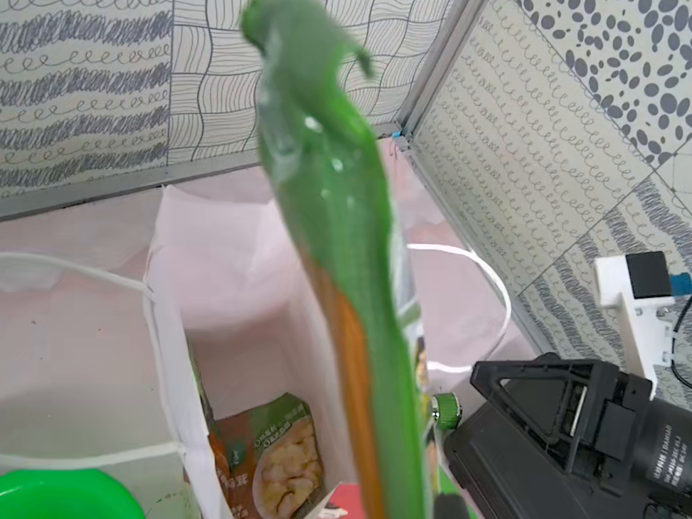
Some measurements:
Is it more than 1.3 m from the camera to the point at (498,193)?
Nope.
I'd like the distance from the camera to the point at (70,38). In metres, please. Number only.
0.462
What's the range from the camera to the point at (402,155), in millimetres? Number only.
773
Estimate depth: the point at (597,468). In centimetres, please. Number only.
26.4
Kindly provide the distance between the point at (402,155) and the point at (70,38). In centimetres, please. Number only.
45.4
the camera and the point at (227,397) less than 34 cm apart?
Nope.
